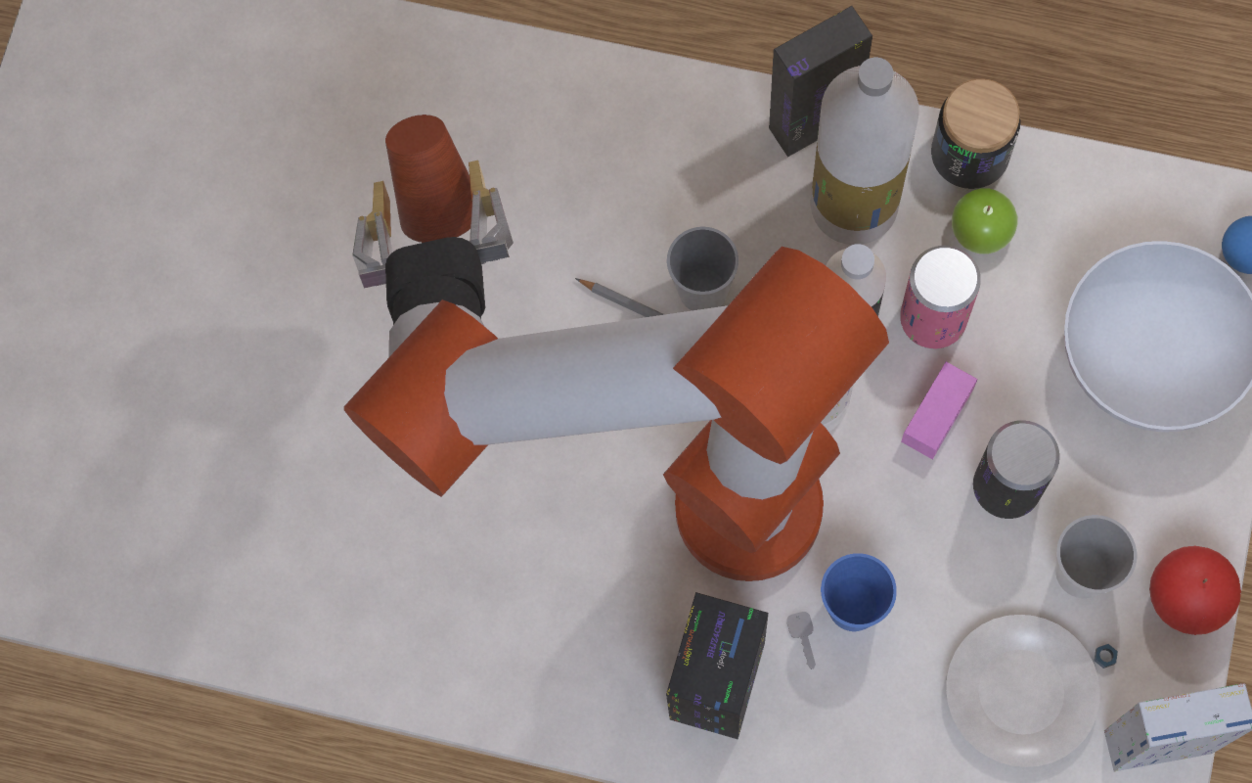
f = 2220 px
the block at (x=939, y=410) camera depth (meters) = 2.1
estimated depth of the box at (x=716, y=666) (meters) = 1.9
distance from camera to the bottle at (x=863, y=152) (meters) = 2.0
